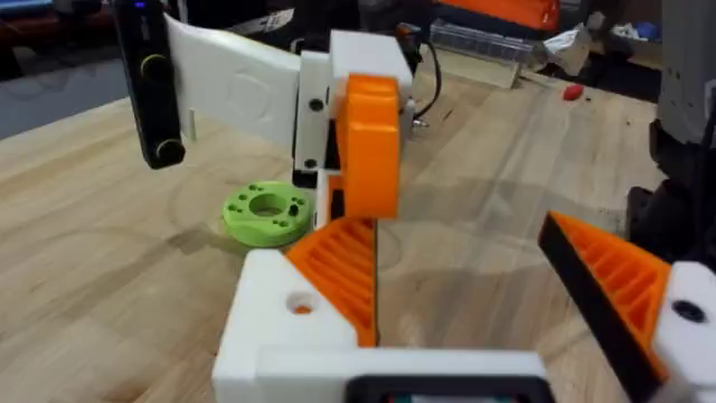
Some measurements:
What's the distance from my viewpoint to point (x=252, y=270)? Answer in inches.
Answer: 4.7 inches
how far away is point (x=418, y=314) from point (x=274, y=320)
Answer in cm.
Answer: 27.0 centimetres
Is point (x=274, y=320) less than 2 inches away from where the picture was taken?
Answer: no
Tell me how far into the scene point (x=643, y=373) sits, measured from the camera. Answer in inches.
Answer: 4.1 inches
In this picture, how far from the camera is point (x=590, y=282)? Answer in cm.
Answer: 13.3 centimetres
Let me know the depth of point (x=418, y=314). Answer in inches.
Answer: 13.9 inches
